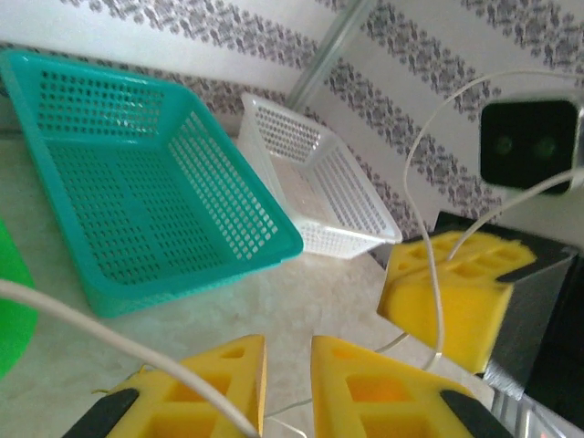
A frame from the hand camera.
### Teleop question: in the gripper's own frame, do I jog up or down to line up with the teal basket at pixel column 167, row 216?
down

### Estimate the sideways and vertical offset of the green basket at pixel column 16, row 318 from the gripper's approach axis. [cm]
left by 18.1 and down by 9.0

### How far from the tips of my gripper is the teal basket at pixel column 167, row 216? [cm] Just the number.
44.4

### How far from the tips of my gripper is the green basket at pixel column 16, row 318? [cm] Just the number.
23.1

